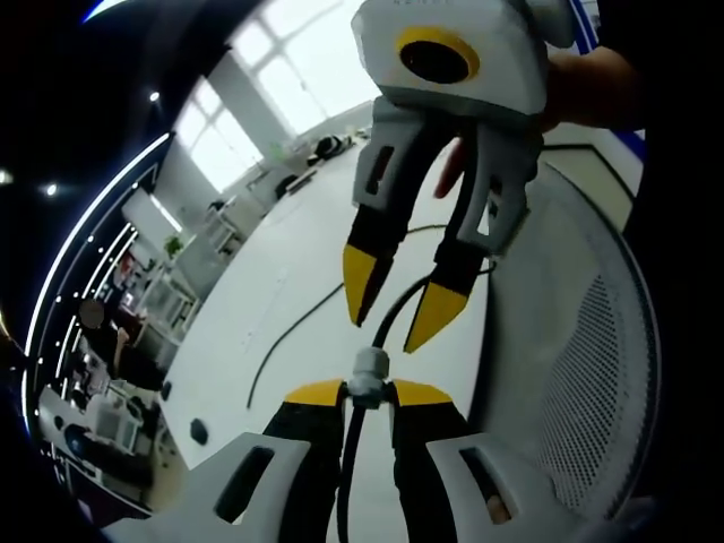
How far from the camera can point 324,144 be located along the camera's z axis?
1390 millimetres

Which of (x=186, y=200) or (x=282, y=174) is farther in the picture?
(x=186, y=200)

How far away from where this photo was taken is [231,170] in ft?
9.694

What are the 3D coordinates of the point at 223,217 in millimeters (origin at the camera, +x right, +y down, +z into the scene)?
(-1931, -747, 2770)

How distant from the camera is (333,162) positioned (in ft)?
4.534

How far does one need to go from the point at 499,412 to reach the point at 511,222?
26.8cm

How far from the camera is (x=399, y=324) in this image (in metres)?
0.423

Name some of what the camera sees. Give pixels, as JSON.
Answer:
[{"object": "pale cable gland", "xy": [368, 371]}]

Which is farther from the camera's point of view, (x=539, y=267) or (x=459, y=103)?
(x=539, y=267)

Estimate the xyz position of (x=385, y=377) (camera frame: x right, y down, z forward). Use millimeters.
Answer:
(10, 55, 118)

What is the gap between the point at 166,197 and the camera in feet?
12.206

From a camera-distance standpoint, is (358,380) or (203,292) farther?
(203,292)

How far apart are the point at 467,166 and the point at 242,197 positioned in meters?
3.503

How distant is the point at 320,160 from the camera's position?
1468 mm

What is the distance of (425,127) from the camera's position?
0.098 metres

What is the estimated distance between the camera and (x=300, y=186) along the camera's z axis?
135.2 centimetres

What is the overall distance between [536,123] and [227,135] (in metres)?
3.580

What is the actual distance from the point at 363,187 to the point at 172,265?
3402mm
